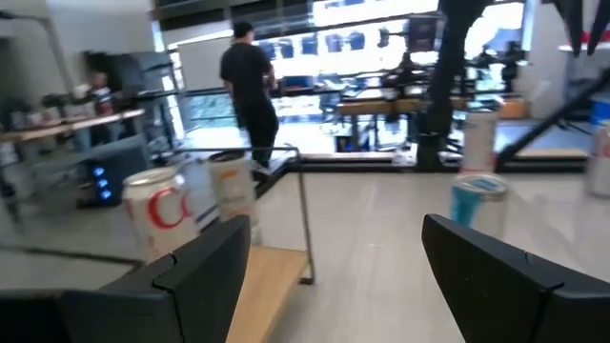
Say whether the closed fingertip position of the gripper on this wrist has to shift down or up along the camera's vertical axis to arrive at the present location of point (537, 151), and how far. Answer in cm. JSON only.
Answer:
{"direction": "up", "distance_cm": 7.2}

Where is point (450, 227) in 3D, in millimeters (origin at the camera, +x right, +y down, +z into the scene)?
(43, 16, 92)

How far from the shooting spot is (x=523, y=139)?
657 millimetres

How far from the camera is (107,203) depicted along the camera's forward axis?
9.433 ft

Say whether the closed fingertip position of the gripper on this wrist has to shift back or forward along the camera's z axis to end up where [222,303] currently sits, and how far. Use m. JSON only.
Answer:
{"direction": "back", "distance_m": 0.027}

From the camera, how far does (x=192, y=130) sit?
14.640 feet

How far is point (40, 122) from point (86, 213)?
2.815ft

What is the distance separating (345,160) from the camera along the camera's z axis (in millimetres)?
849

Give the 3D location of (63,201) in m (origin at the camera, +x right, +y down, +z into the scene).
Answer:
(-2.395, 0.264, 2.982)

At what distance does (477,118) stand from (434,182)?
6.71 inches

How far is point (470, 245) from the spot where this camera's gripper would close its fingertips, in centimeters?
4.4

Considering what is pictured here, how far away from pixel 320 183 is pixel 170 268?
67.7 centimetres

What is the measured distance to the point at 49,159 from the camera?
8.441ft

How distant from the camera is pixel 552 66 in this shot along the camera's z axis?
11.320 feet

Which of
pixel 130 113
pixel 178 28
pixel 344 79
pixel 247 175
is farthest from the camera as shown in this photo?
pixel 178 28

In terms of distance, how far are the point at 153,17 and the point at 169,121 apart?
4.818ft

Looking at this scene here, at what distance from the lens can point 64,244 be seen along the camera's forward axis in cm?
225.2

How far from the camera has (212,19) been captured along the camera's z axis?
411.2 cm

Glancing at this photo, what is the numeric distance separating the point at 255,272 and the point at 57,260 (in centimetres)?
237.7

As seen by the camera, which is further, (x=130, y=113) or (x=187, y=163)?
(x=187, y=163)

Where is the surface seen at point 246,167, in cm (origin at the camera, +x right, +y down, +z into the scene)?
(-8.7, -1.0, 43.6)

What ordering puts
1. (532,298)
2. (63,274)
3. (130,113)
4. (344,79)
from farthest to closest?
(344,79)
(130,113)
(63,274)
(532,298)

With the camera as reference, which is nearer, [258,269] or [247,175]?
[258,269]

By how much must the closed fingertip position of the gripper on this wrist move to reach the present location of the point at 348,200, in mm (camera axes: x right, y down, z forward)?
(73, 35, 526)

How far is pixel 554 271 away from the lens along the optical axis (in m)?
0.07

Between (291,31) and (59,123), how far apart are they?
2.70 metres

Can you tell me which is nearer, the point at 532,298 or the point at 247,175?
the point at 532,298
